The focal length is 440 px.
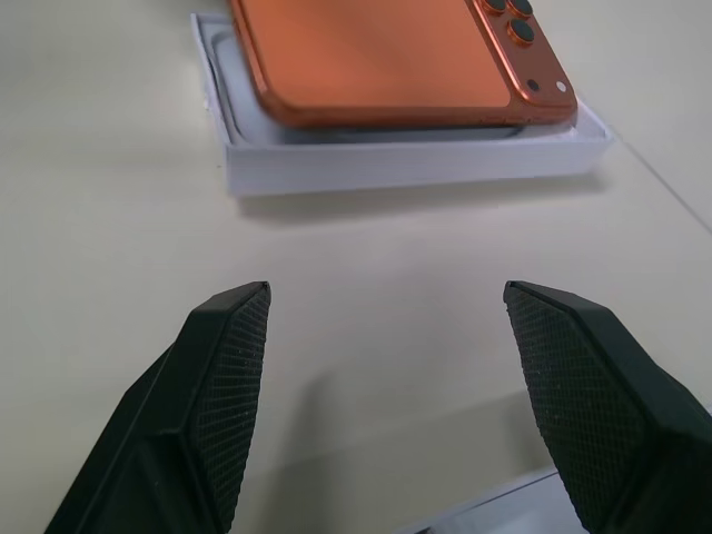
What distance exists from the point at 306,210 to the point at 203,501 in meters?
0.12

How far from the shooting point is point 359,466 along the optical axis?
121 mm

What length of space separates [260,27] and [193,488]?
154 millimetres

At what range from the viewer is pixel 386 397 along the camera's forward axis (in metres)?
0.13

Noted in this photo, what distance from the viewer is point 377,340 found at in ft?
0.46

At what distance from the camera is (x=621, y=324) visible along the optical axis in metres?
0.07

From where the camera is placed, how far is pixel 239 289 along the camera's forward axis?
9.5cm

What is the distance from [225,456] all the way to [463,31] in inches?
8.12

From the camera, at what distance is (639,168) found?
0.24 metres

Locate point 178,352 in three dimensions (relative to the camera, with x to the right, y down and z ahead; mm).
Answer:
(-26, 13, 67)

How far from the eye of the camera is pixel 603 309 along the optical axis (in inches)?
2.95

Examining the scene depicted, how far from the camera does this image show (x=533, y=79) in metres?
0.20

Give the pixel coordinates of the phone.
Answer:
(391,56)

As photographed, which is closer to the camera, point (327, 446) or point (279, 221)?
point (327, 446)

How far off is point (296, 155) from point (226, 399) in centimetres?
10.3

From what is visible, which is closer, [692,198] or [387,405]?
[387,405]

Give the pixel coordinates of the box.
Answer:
(411, 161)

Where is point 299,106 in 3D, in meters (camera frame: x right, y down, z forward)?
(-0.017, -0.054, 0.146)

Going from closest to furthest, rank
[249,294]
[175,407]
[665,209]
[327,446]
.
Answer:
[175,407]
[249,294]
[327,446]
[665,209]
